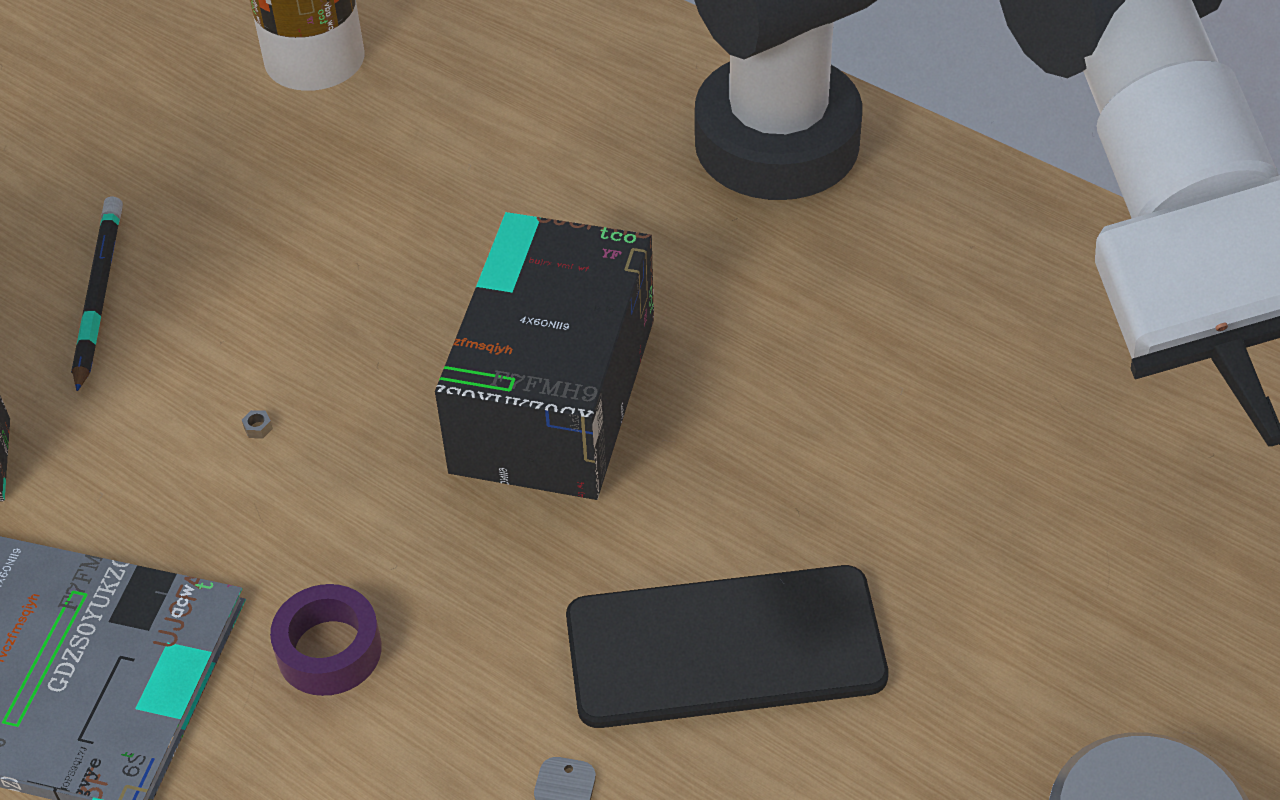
depth of the box at (547, 355) (cm): 93.9
the spot at (631, 322) or the spot at (340, 70) in front: spot at (631, 322)
spatial distance the nut at (256, 418) to the spot at (132, 655) (cm): 14.9
the spot at (154, 709) or the spot at (291, 88) farther away: spot at (291, 88)
camera-nearest of the spot at (1152, 155) and the pencil at (96, 290): spot at (1152, 155)
